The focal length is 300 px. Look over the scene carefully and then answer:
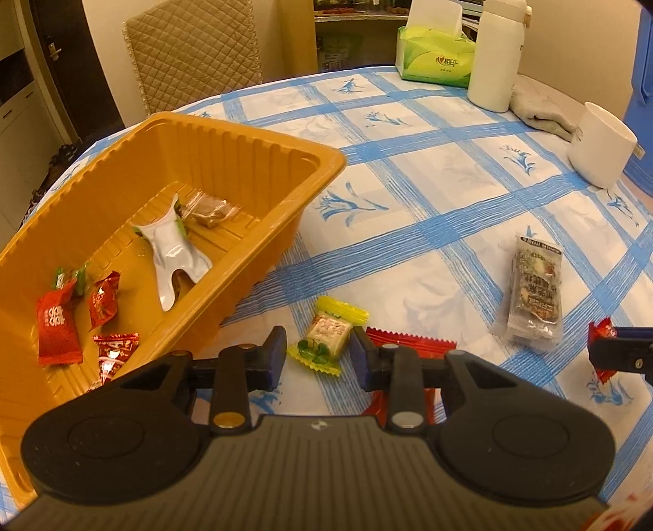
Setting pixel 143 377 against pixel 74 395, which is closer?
pixel 143 377

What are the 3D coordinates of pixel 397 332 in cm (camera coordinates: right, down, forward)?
(4.6, 4.3, 17.1)

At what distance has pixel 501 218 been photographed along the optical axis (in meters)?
0.222

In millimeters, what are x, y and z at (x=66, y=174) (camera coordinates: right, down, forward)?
(-382, -127, 330)

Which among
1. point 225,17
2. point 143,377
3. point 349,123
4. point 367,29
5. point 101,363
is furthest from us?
point 367,29

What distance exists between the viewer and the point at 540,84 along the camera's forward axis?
1.553ft

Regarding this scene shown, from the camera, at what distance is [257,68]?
0.877 m

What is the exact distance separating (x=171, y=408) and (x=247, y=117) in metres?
0.364

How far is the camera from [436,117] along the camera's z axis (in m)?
0.329

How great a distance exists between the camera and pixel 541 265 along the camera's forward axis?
167 mm

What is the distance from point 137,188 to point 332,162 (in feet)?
0.640

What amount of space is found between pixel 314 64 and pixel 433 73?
1.738ft

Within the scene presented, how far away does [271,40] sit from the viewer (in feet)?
3.171

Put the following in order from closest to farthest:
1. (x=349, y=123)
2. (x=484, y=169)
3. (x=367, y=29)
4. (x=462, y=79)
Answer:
(x=484, y=169) < (x=349, y=123) < (x=462, y=79) < (x=367, y=29)

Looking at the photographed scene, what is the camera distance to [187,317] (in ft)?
0.366

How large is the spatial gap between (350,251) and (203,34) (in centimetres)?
96.7

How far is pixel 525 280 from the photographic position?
16.2cm

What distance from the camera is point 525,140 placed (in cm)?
30.2

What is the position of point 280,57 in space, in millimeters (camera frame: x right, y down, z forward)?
(-159, -815, 1035)

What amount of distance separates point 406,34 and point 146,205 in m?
0.439

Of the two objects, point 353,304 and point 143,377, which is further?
point 353,304

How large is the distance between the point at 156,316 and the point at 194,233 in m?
0.074

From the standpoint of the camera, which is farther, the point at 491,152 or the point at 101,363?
the point at 491,152
